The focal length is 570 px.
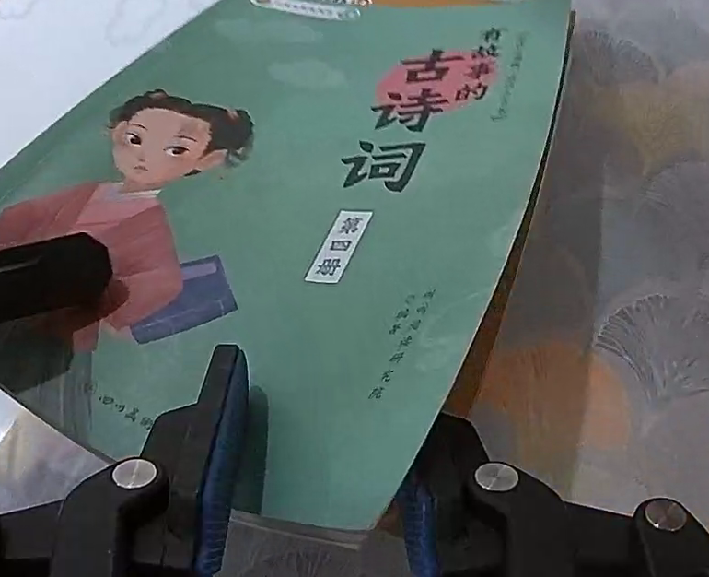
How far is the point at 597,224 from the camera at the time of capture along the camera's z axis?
20.4cm

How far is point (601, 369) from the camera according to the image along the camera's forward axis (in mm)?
182

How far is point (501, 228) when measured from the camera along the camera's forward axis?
13.6 centimetres

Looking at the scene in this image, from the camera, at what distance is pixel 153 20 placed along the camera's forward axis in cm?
32.4

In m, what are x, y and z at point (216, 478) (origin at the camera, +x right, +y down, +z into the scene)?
(-0.021, 0.030, 0.083)

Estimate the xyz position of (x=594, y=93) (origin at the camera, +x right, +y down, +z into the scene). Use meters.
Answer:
(0.109, -0.084, 0.229)

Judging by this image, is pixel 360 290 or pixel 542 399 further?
pixel 542 399

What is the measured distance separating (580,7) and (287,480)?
26.8cm

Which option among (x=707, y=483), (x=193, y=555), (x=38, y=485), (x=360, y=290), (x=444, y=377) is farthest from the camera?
(x=38, y=485)

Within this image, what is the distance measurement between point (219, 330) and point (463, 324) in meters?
0.059

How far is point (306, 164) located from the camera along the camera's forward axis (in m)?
0.171

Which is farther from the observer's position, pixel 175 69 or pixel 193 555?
pixel 175 69

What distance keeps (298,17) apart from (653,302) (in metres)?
0.188

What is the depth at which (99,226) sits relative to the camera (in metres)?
0.158

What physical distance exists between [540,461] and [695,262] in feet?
0.311

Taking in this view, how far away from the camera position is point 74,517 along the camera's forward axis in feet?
0.222

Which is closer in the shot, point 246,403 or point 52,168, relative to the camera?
point 246,403

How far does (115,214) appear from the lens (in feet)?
0.528

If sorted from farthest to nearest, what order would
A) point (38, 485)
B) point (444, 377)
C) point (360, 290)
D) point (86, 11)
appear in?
point (86, 11)
point (38, 485)
point (360, 290)
point (444, 377)

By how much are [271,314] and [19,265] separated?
6.3 cm

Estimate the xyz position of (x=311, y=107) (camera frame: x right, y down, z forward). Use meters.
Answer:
(-0.014, -0.062, 0.189)

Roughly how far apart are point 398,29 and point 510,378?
0.143 metres

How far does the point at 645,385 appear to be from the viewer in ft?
0.577
